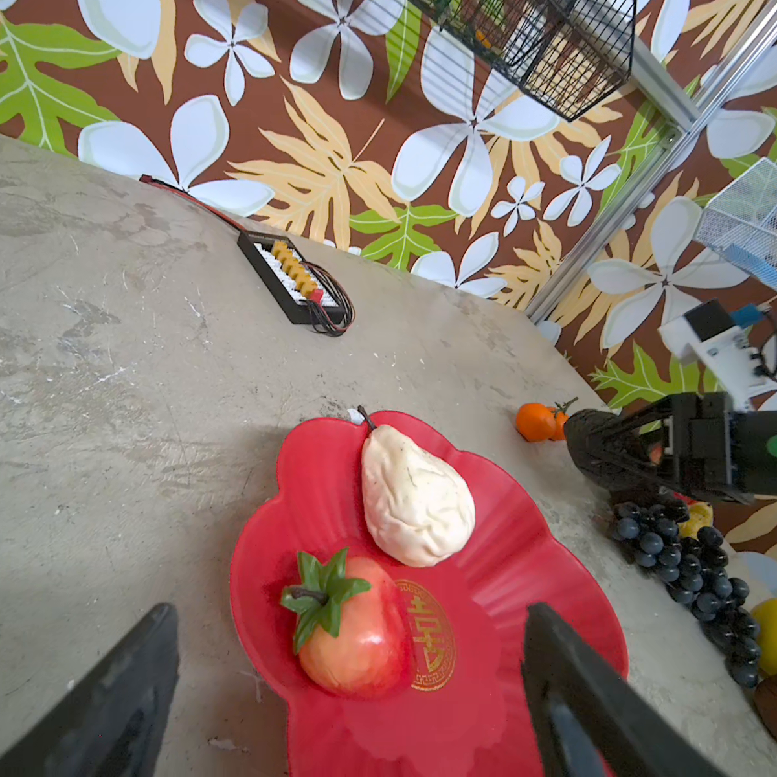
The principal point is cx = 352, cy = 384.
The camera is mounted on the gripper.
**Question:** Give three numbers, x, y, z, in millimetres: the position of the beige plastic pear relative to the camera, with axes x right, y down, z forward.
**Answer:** 39, 62, 260

